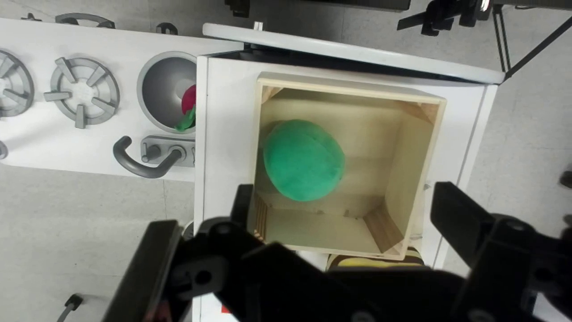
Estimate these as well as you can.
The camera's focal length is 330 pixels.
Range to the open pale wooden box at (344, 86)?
About 234 millimeters.
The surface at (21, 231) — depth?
About 1266 millimeters.
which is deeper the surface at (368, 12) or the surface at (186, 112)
The surface at (368, 12).
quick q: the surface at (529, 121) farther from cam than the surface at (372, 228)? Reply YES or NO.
YES.
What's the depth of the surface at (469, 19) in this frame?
About 348 millimeters.
